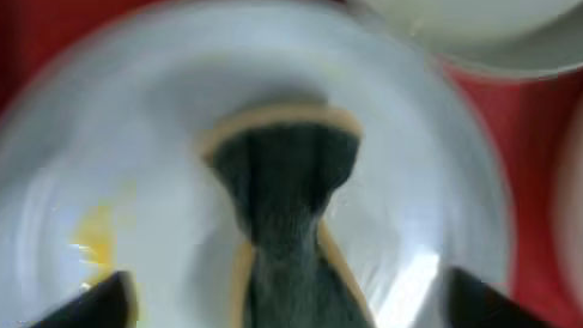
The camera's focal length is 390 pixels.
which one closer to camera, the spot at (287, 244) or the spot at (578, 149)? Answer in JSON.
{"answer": "spot at (287, 244)"}

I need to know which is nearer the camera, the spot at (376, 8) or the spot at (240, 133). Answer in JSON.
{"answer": "spot at (240, 133)"}

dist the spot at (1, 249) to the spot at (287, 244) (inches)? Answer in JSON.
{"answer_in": 3.8}

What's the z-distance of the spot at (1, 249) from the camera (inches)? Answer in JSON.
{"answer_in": 5.1}

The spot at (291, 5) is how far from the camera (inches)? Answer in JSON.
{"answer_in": 5.2}

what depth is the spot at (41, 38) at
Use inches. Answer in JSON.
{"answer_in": 5.2}

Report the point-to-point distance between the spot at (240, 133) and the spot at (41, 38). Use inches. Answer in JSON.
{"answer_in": 3.1}

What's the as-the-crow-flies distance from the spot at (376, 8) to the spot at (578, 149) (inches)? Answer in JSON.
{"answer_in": 4.3}

